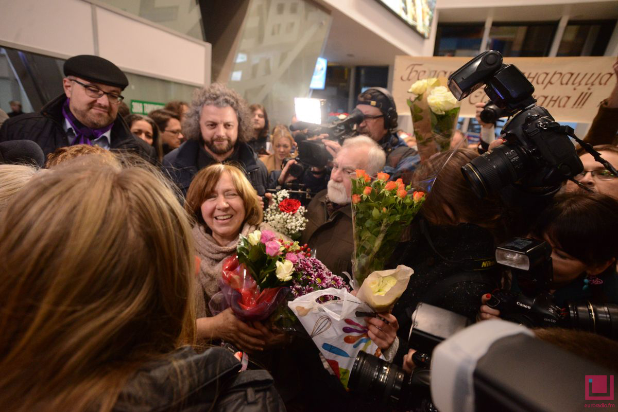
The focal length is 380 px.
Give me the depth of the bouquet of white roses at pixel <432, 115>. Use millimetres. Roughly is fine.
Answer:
1476 mm.
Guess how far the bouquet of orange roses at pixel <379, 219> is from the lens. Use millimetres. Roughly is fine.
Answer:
1032 mm.
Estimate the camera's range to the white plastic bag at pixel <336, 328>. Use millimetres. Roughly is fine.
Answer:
1036 mm.
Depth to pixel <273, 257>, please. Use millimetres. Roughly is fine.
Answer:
1105 mm.
